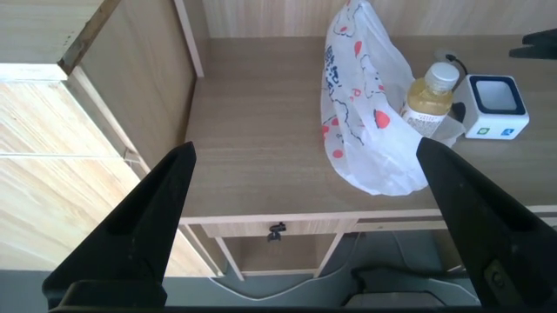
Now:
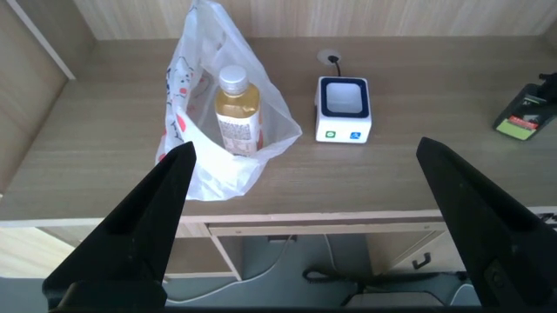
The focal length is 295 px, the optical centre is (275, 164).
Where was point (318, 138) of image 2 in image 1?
[468, 135]
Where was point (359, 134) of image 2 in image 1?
[511, 130]
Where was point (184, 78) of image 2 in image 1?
[376, 76]
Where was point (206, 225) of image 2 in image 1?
[358, 221]
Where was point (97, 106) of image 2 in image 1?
[235, 103]
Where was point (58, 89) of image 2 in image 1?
[191, 86]
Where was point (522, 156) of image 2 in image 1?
out of view
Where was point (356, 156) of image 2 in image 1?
[507, 153]
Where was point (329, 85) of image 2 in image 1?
[478, 83]
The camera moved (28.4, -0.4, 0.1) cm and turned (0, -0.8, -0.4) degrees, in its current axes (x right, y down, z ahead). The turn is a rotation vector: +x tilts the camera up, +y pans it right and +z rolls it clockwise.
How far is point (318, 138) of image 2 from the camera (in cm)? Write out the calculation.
In image 1: (468, 135)
Lens distortion: small
Without the rotation = (468, 135) rotated by (0, 0.8, 0.4) degrees = (474, 136)
Parallax in x = 474 - 318 = 156 px
Pixels from centre = 474 - 275 = 199 px
Depth = (focal length * move right - pixels from centre * move ahead) / parallax = (295 * 28.4 - 199 * 0.1) / 156 = (8378 - 19.9) / 156 = 8358.1 / 156 = 53.6 cm
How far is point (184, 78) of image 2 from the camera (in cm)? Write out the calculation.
In image 1: (376, 76)
Lens distortion: small
Without the rotation = (376, 76) rotated by (0, 0.8, 0.4) degrees = (381, 76)
Parallax in x = 381 - 184 = 197 px
Pixels from centre = 381 - 275 = 106 px
Depth = (focal length * move right - pixels from centre * move ahead) / parallax = (295 * 28.4 - 106 * 0.1) / 197 = (8378 - 10.6) / 197 = 8367.4 / 197 = 42.5 cm
